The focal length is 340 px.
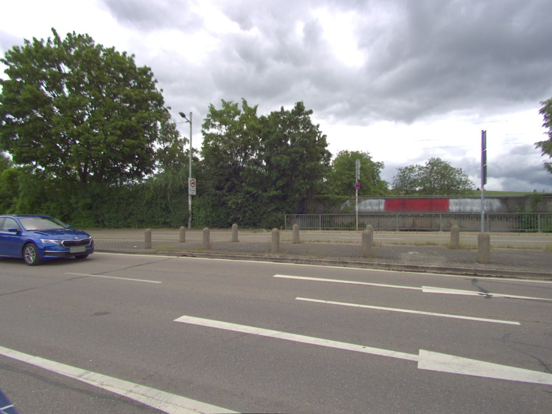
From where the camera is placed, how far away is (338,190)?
41809 millimetres

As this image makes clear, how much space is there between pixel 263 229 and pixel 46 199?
2218cm

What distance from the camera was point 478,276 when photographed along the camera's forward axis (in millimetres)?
7698

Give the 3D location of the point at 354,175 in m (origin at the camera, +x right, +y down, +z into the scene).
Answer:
(9.26, -3.61, 41.64)

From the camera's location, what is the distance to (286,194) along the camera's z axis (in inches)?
967

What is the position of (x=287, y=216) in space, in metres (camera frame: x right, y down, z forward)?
(0.74, 0.57, 22.65)

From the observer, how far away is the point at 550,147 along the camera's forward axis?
20.4m

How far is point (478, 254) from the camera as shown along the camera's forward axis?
10.1 meters

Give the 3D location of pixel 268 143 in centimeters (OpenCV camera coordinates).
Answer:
(-52, -409, 2285)

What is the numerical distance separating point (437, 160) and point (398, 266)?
4807cm

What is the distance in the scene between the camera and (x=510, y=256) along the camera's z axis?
9.69 m

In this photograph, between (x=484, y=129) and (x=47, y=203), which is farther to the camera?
(x=47, y=203)

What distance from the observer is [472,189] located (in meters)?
50.0

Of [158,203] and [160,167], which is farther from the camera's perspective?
[160,167]

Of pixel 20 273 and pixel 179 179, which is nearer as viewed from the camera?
pixel 20 273

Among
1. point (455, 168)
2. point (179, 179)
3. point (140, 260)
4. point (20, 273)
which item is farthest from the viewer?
point (455, 168)

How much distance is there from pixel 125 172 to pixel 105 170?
378cm

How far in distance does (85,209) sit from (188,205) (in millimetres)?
10479

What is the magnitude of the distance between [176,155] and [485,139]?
23621 millimetres

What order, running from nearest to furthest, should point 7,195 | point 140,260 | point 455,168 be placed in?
point 140,260 < point 7,195 < point 455,168

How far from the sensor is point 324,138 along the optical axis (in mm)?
28762

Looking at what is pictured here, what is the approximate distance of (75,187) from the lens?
2820 centimetres

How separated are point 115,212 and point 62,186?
20.5ft
